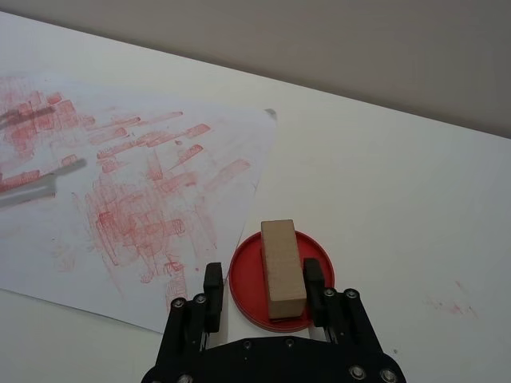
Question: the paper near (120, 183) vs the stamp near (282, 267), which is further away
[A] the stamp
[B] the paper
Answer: B

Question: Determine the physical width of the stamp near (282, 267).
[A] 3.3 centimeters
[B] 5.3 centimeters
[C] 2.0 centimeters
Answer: C

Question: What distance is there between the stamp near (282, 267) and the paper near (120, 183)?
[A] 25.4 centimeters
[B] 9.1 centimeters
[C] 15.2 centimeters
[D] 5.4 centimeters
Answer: C

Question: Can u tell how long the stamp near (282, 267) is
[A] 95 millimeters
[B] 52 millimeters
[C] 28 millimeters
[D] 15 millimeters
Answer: B

